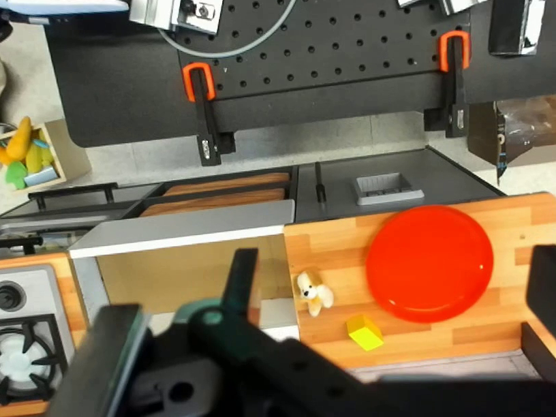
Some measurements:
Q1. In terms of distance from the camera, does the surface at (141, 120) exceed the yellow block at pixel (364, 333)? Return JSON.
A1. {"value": false}

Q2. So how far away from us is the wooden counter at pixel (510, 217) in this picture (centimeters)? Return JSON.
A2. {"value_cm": 68.7}

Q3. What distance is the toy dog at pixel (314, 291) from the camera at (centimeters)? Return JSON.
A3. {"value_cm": 70.5}

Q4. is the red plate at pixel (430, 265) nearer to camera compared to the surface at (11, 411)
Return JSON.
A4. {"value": true}

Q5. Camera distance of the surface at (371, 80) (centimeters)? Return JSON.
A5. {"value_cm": 57.1}

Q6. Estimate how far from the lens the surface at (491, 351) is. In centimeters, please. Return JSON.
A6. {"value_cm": 73.9}

